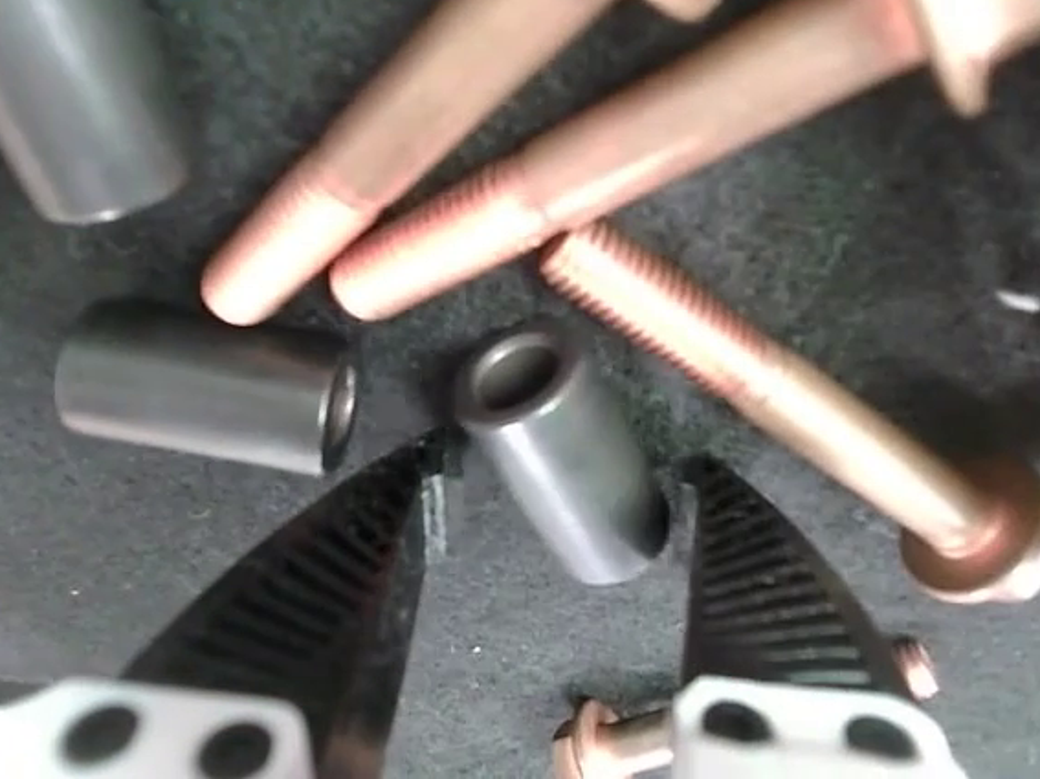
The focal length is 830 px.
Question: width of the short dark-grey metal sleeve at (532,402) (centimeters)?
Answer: 2.1

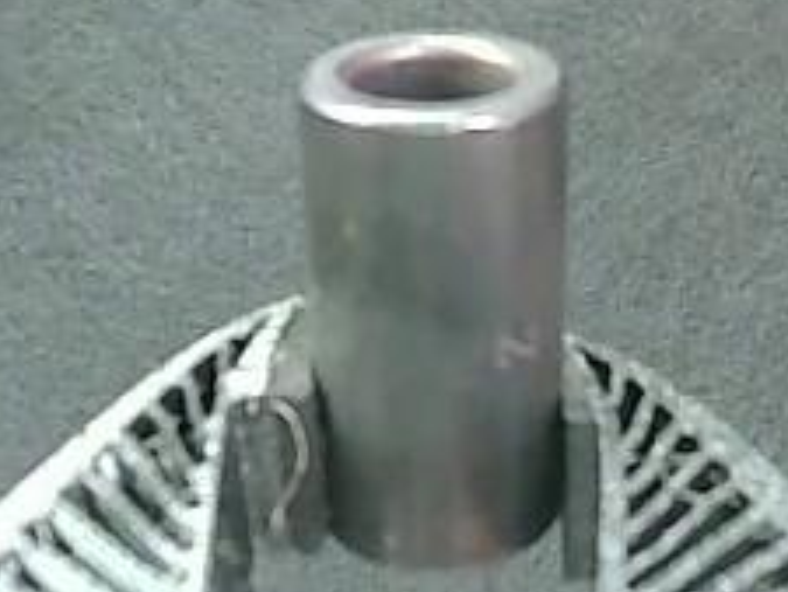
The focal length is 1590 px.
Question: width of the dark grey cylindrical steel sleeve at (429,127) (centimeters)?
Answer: 1.9

